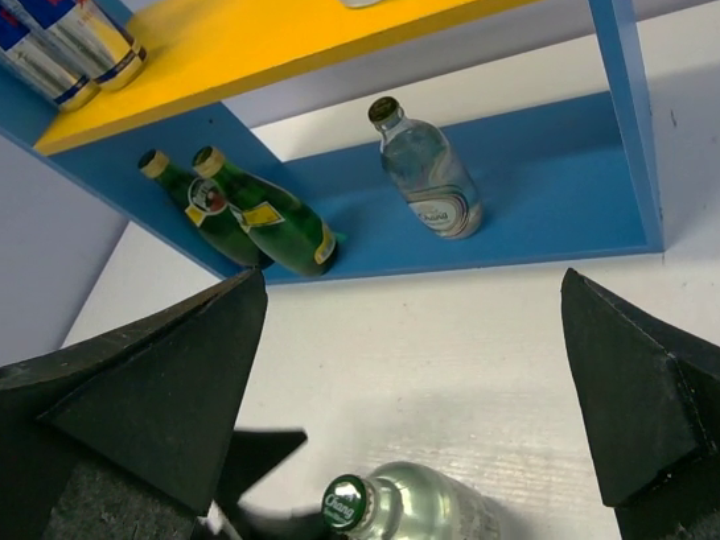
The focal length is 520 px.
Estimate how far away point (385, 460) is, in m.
0.442
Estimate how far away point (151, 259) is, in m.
0.783
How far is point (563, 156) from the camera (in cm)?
53.0
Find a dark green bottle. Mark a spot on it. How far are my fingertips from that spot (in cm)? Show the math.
Where the fingertips would meet: at (411, 285), depth ≈ 14.9 cm
Dark green bottle: at (284, 229), depth ≈ 52.5 cm
Forward = object depth - fingertip depth = 52.5 - 14.9 = 37.6 cm
Right of the fingertips ≈ -14.1 cm
Down from the fingertips ≈ -1.0 cm
Total distance = sqrt(forward^2 + right^2 + down^2) = sqrt(37.6^2 + (-14.1)^2 + (-1.0)^2) = 40.2 cm
